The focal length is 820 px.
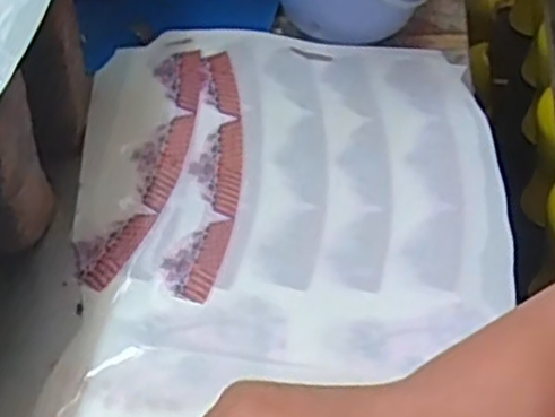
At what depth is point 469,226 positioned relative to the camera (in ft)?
1.712

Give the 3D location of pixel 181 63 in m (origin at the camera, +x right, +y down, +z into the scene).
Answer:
(-0.071, -0.107, 0.607)

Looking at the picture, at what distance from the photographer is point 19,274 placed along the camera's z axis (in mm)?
500

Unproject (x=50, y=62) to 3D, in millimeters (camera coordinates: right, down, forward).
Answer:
(-134, -86, 489)

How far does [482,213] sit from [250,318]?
0.556 ft

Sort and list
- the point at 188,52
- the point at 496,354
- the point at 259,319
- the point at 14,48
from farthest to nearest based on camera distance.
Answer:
the point at 188,52 > the point at 259,319 > the point at 14,48 > the point at 496,354

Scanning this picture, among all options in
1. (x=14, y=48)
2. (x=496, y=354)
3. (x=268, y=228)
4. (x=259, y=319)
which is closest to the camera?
(x=496, y=354)

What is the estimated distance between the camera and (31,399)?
443mm

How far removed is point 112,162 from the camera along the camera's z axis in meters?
0.553

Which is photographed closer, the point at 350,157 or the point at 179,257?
the point at 179,257

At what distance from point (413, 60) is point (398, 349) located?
10.19 inches

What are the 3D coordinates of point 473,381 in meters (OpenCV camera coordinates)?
(0.070, 0.062, 0.294)

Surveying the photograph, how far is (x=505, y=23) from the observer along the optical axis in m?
1.278

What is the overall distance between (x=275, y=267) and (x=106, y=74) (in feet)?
0.685

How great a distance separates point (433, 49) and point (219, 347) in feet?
1.040

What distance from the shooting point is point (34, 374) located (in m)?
0.453

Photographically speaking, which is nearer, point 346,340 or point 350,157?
point 346,340

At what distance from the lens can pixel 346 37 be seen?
2.170 feet

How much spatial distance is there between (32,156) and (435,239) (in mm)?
247

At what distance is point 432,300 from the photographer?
48.4 cm

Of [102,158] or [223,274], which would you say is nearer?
[223,274]

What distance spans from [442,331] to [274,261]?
10.8 cm

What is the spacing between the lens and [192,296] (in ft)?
1.585
